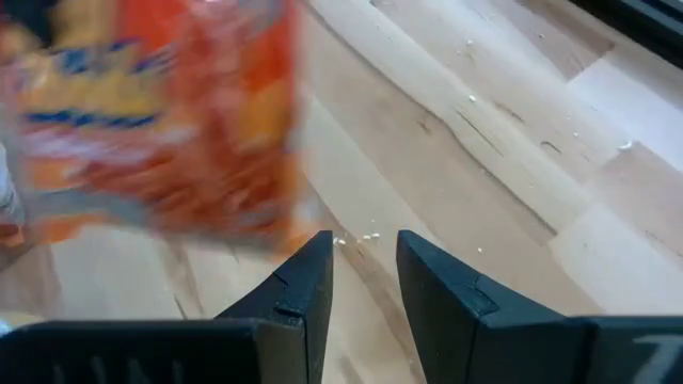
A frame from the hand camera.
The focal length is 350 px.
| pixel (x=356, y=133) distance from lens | 0.259m |
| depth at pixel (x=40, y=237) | 0.311m |
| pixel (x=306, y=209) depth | 0.250m |
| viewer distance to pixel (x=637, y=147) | 0.205m |
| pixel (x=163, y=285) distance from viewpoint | 0.262m |
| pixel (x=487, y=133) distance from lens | 0.232m |
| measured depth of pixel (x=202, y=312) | 0.246m |
